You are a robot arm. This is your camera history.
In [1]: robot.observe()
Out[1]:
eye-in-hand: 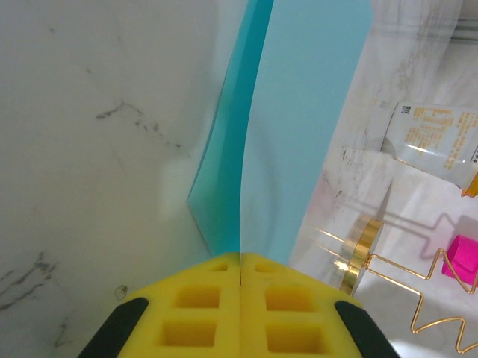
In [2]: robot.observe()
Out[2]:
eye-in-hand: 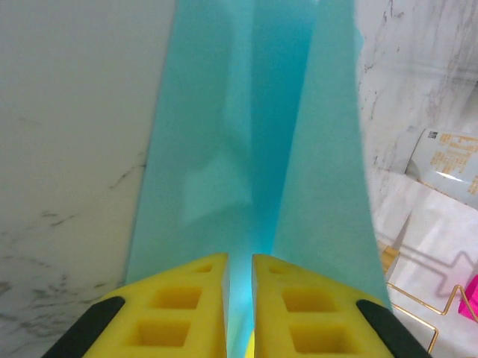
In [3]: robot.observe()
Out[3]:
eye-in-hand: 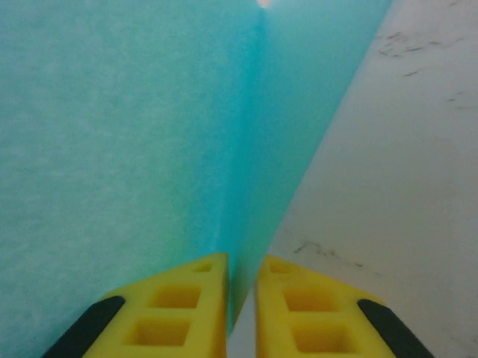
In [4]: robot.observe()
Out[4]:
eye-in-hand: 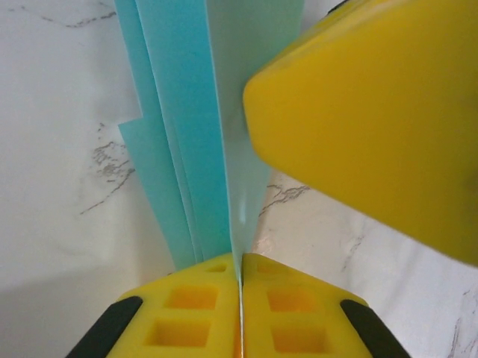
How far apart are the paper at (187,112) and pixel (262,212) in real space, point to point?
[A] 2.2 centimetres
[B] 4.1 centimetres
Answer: [B] 4.1 centimetres
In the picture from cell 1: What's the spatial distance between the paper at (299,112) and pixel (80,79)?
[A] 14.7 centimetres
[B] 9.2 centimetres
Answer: [B] 9.2 centimetres
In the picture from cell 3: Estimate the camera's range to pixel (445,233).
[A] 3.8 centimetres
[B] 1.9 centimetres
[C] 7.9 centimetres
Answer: [C] 7.9 centimetres
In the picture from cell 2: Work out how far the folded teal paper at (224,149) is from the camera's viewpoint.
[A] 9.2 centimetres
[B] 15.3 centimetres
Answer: [A] 9.2 centimetres
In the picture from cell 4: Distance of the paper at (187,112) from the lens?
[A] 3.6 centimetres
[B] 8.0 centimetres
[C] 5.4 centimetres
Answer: [B] 8.0 centimetres
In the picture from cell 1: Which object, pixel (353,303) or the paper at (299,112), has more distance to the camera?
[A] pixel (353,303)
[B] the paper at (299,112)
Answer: [B] the paper at (299,112)
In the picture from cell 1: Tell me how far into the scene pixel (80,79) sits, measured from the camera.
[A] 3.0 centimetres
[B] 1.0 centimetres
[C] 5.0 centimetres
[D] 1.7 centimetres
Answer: [C] 5.0 centimetres
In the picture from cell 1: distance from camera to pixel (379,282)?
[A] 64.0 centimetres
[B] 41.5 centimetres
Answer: [A] 64.0 centimetres
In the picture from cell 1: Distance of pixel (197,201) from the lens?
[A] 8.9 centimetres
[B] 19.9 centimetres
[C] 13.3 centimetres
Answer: [A] 8.9 centimetres
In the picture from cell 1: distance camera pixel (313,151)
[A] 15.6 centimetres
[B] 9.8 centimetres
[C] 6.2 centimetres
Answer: [A] 15.6 centimetres
